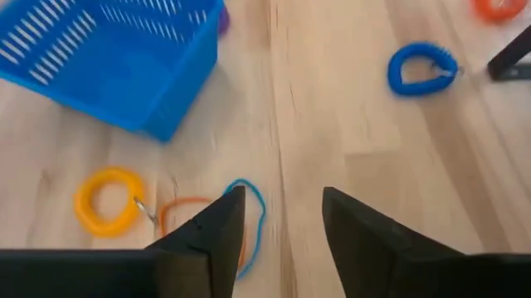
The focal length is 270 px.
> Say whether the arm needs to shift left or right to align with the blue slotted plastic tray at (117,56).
left
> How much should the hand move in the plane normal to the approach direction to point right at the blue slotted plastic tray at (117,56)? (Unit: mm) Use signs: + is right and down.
(-144, -50)
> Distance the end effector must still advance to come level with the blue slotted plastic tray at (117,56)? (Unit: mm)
161
